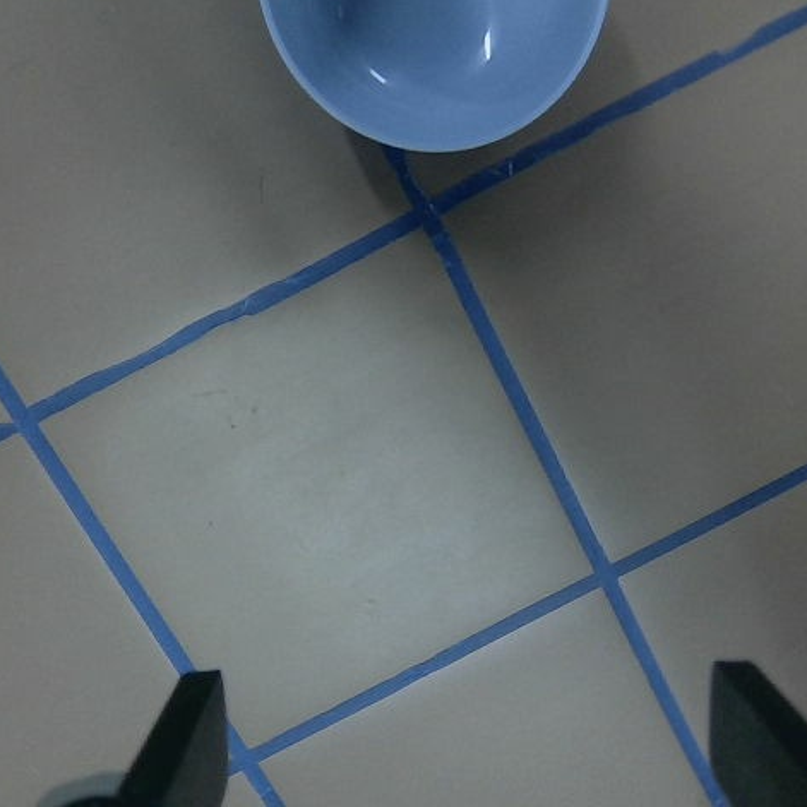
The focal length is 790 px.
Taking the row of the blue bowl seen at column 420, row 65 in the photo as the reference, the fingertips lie below it.
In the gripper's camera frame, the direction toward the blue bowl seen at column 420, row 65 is up.
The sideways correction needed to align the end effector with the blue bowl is 4mm left.
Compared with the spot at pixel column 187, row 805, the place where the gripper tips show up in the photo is higher.
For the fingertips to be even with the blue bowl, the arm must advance 259mm.
